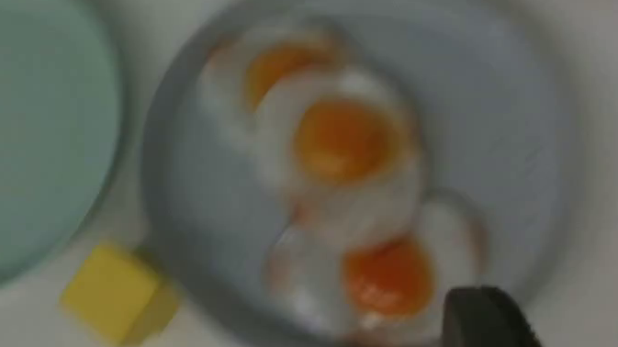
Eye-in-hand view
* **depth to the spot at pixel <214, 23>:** 39 cm
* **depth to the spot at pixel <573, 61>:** 36 cm
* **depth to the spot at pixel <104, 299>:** 35 cm
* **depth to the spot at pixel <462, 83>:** 37 cm
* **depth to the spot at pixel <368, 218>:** 35 cm
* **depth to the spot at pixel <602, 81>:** 36 cm
